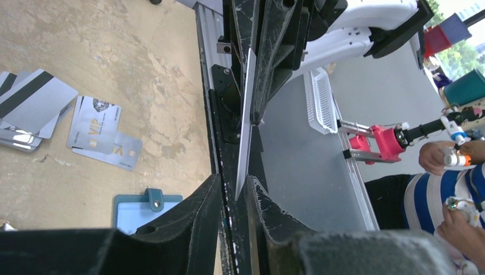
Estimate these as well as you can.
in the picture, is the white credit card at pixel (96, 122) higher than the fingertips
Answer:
Yes
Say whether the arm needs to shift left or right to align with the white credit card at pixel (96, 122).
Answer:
Left
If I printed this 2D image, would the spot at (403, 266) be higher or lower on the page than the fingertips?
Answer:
Lower
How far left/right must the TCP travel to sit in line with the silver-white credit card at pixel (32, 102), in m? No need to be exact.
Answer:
Left 0.27 m
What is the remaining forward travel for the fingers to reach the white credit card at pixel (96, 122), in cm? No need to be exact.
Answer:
19 cm
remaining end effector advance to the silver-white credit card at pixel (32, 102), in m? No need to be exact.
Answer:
0.16 m
